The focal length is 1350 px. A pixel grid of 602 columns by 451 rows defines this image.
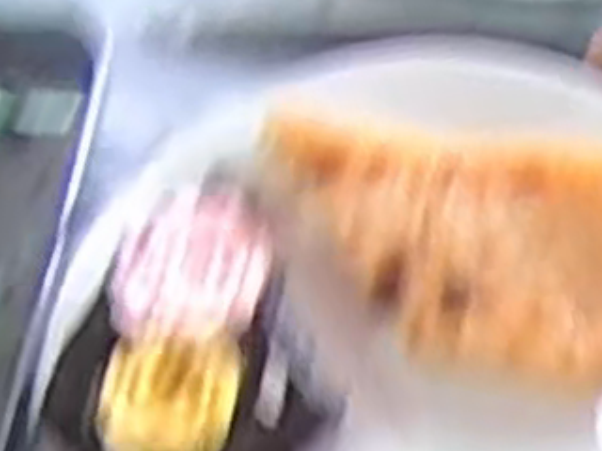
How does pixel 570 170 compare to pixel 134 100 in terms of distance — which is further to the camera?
pixel 134 100

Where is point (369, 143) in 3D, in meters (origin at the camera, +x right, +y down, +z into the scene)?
(0.025, -0.030, 0.500)

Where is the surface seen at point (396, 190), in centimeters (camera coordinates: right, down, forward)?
(3.4, -1.2, 48.6)

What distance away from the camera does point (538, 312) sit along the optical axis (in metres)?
0.454

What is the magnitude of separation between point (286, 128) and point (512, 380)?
5.37 inches

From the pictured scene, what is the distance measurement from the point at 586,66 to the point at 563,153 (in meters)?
0.046

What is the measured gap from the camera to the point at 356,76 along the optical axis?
0.526 m

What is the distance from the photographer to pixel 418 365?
18.17 inches

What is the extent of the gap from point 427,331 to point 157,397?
0.311 feet

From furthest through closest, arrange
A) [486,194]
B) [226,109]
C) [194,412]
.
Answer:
[226,109], [486,194], [194,412]

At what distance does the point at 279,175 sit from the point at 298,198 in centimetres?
1.4

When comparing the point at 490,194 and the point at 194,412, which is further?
the point at 490,194

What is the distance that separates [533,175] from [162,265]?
136 mm

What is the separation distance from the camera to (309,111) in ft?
1.711

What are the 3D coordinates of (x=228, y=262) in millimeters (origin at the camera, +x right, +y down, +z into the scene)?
(-24, 12, 451)

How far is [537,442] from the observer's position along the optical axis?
439 millimetres

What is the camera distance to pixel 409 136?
1.639 ft

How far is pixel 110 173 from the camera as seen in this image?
1.827ft

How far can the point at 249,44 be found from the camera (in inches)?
22.59

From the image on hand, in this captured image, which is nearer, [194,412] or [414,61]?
[194,412]

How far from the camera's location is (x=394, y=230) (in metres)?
0.482

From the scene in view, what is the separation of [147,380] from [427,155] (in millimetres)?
133

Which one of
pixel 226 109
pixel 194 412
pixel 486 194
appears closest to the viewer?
pixel 194 412
